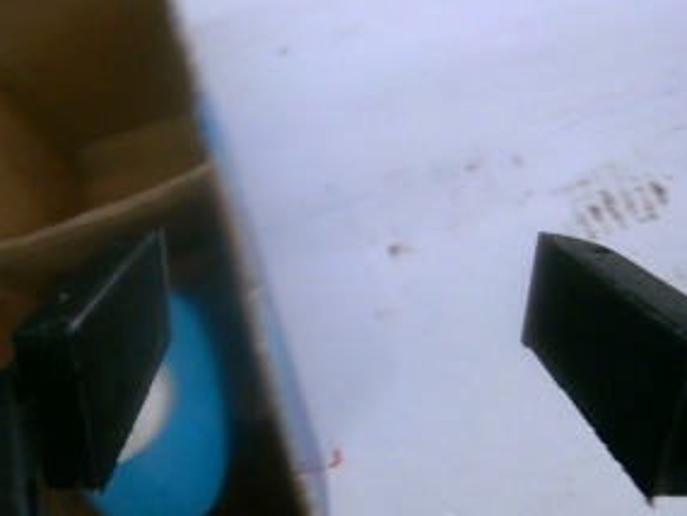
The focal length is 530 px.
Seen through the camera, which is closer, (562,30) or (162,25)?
(162,25)

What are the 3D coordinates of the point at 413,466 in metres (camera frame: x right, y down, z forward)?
(0.042, 0.128, 0.329)

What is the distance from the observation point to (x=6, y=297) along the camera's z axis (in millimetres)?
185

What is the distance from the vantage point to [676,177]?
0.36 meters

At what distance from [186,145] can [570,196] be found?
25.4 cm

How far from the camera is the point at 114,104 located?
0.29 metres

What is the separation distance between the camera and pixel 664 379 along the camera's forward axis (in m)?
0.07

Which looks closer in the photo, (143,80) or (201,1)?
(143,80)

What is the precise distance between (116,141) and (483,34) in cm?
25.8

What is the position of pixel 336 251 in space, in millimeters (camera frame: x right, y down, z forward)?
(-6, -4, 340)

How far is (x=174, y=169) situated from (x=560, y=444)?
29.8 cm

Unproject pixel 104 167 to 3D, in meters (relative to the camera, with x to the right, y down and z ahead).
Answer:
(-0.155, -0.059, 0.326)

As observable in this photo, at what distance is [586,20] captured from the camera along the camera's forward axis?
372 mm

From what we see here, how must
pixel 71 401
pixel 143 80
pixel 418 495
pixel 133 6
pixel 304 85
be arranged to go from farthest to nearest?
pixel 304 85, pixel 418 495, pixel 143 80, pixel 133 6, pixel 71 401

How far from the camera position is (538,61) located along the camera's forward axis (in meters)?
0.37

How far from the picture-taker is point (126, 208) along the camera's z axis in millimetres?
173

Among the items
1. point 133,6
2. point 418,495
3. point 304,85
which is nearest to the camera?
point 133,6

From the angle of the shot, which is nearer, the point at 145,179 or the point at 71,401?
the point at 71,401

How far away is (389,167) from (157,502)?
0.809ft

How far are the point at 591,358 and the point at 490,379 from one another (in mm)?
261

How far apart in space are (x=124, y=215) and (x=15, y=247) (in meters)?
0.04

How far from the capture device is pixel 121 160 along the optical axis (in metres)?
0.33

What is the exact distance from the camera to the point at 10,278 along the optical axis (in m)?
0.18
